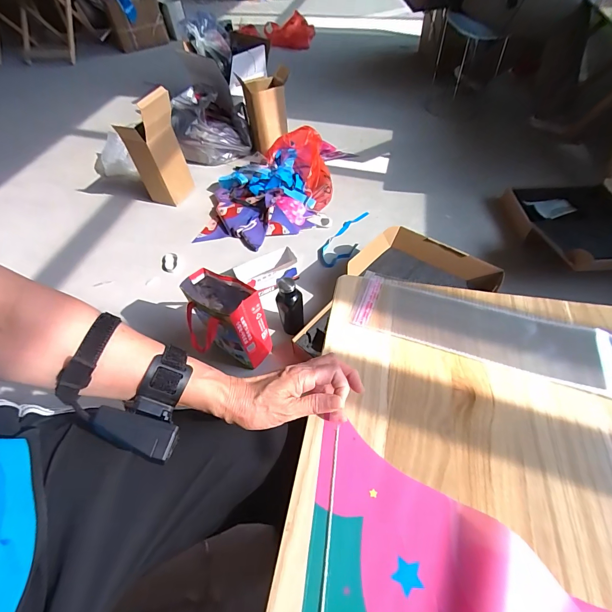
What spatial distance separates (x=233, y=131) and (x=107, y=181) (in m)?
0.679

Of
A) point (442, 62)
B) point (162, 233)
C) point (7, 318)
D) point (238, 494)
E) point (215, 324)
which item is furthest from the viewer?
point (442, 62)

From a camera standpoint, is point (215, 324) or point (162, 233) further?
point (162, 233)

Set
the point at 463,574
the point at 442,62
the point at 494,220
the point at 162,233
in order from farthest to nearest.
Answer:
the point at 442,62, the point at 162,233, the point at 494,220, the point at 463,574

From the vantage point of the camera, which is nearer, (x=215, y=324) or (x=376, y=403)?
(x=376, y=403)

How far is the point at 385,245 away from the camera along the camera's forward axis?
3.796 feet

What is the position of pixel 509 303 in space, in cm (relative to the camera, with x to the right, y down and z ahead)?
(29.0, -0.3, 47.4)

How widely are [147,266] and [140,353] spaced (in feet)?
3.958

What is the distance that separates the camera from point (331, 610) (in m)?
0.287

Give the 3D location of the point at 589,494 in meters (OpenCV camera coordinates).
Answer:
(0.278, 0.184, 0.327)

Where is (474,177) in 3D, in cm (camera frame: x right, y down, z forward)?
(78.9, -60.0, 156.2)

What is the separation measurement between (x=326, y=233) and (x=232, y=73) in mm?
1014

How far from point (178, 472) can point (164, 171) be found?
4.594 feet

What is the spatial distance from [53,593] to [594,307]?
0.689m

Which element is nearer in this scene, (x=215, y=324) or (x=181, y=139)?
(x=215, y=324)

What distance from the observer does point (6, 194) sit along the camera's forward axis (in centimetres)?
168.2

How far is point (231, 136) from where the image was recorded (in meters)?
1.661

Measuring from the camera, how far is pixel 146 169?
1.422 metres

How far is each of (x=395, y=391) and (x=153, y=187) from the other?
1.496 m

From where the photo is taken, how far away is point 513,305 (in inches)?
18.66

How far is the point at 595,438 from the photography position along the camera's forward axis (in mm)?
356

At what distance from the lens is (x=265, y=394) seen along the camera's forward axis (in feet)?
1.044

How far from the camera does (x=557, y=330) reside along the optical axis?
43.6cm
